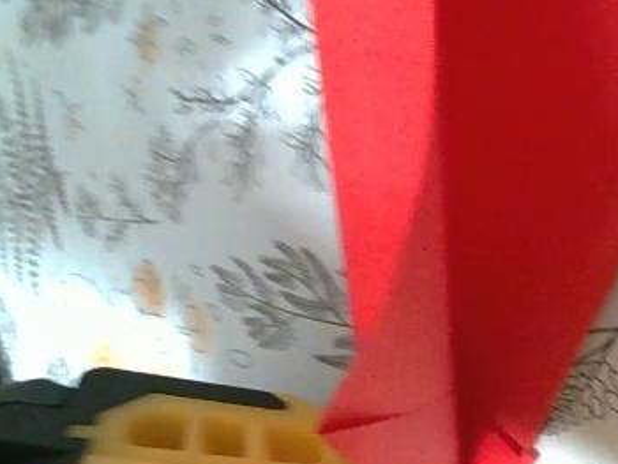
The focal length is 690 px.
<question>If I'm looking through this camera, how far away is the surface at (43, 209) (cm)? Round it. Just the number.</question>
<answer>27</answer>
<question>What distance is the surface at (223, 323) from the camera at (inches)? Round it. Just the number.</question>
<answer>7</answer>
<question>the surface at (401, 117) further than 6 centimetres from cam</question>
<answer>Yes.</answer>
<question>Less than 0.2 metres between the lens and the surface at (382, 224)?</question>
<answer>Yes.</answer>
